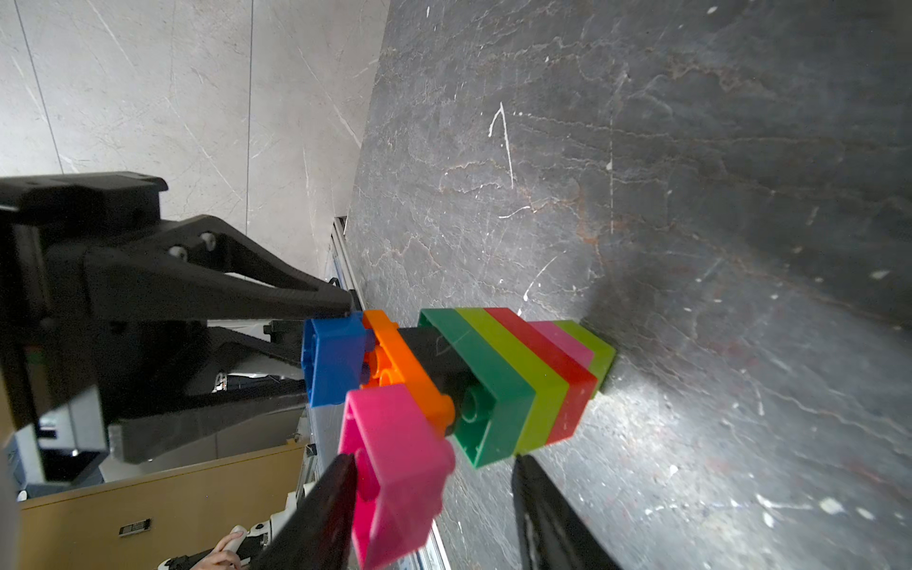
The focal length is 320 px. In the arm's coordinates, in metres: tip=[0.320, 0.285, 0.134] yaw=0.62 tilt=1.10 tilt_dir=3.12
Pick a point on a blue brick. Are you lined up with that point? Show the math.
Blue brick: at (330, 360)
Spot straight below the gripper: (442, 468)
Offset right in the picture: about -0.050 m
Offset up in the picture: about 0.026 m
Picture right, in the arm's axes = (cos(yaw), sin(yaw)) = (cos(0.62), sin(0.62)) = (0.814, 0.581)
Picture up, in the arm's axes = (-sin(yaw), cos(yaw)) = (-0.581, 0.814)
Move = offset right * picture right + offset up * picture up = -0.050 * (0.814, 0.581) + 0.026 * (-0.581, 0.814) = (-0.056, -0.008) m
New position = tip + move = (0.320, 0.285) + (-0.056, -0.008) = (0.264, 0.277) m
Distance to move = sqrt((-0.056)^2 + (-0.008)^2) = 0.057 m
Lined up (within 0.02 m)? 0.057 >= 0.02, so no
